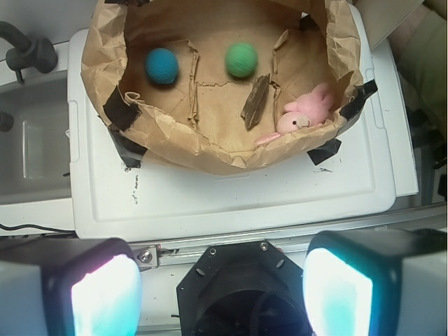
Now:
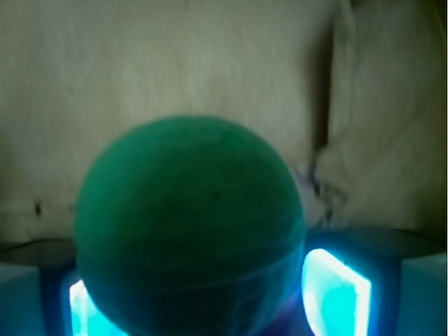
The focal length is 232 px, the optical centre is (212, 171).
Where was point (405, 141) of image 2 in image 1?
[294, 76]
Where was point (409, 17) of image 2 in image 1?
[295, 49]
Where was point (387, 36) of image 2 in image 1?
[288, 54]
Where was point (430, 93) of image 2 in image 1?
[301, 66]
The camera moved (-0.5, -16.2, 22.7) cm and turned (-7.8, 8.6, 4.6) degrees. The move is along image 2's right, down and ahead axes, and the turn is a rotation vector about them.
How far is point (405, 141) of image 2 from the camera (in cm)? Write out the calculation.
In image 1: (294, 76)
Lens distortion: too large to triangulate
Depth ≈ 6.3 cm
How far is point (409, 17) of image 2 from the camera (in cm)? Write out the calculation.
In image 1: (295, 49)
Lens distortion: too large to triangulate
Depth ≈ 5.6 cm
